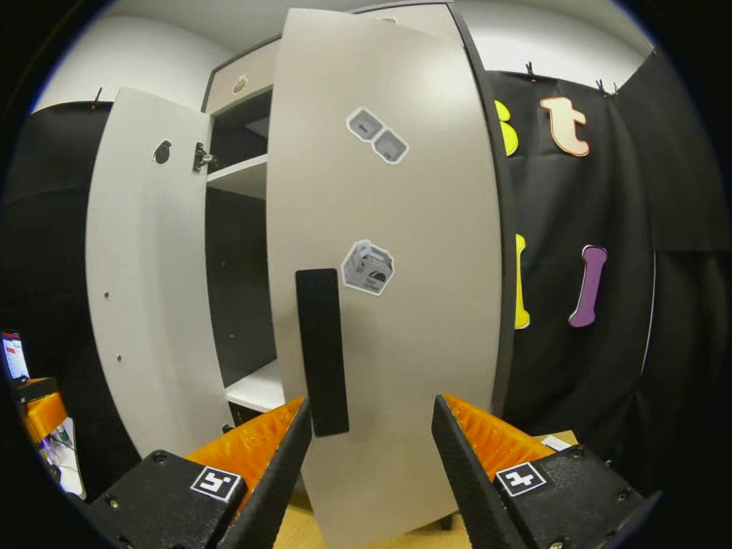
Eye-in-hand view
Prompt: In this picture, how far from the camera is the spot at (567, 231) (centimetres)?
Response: 76.8 centimetres.

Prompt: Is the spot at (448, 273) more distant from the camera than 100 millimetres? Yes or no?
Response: Yes.

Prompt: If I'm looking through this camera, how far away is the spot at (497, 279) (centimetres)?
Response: 32.3 centimetres.

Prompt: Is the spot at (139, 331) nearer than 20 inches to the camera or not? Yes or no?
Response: Yes.

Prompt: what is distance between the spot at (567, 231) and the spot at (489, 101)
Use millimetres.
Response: 675 millimetres.

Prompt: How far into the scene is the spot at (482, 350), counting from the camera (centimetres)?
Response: 32.8 centimetres.

